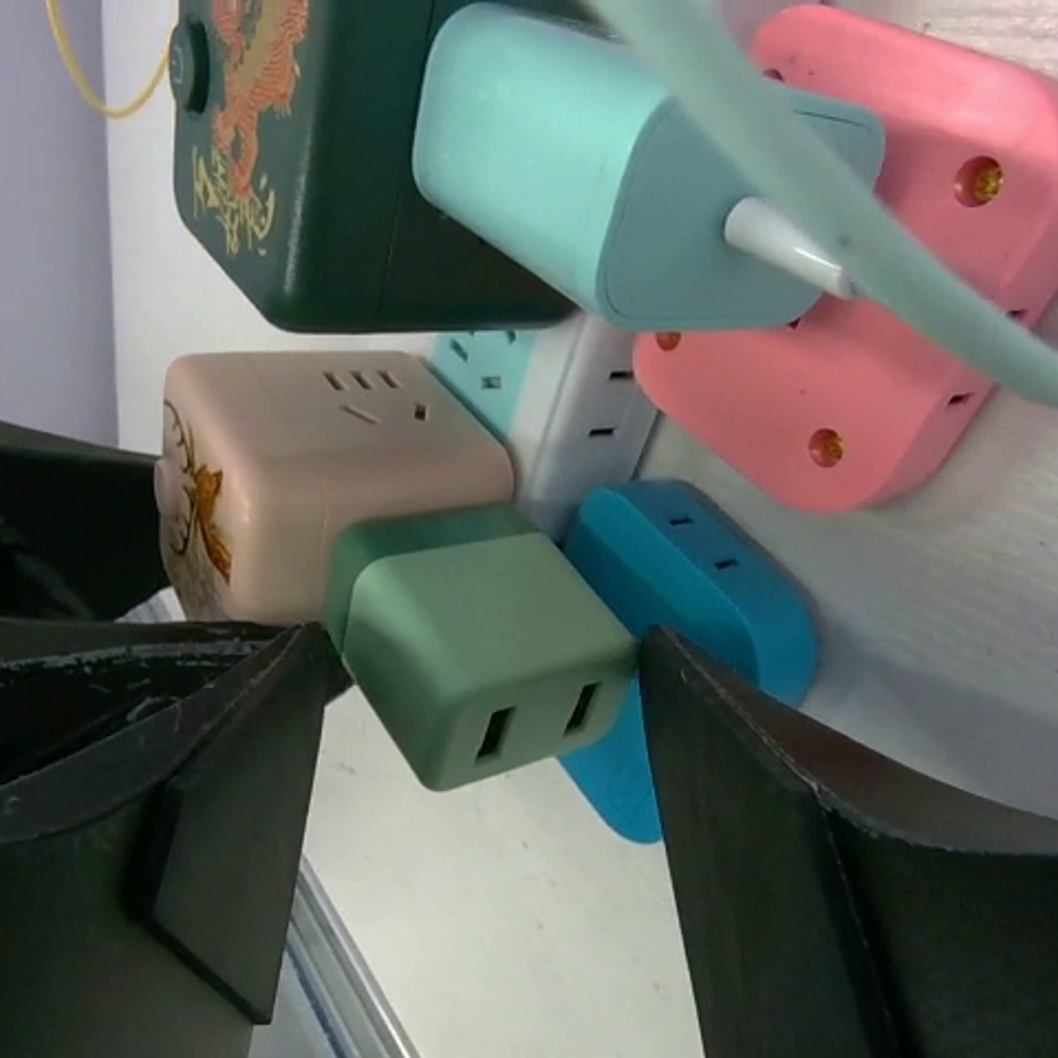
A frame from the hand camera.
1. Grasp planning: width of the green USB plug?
Roughly 0.045 m.
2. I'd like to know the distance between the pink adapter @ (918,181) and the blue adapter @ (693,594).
Roughly 0.074 m.
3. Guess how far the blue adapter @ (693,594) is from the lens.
Roughly 0.156 m.
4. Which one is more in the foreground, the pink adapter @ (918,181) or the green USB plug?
The pink adapter.
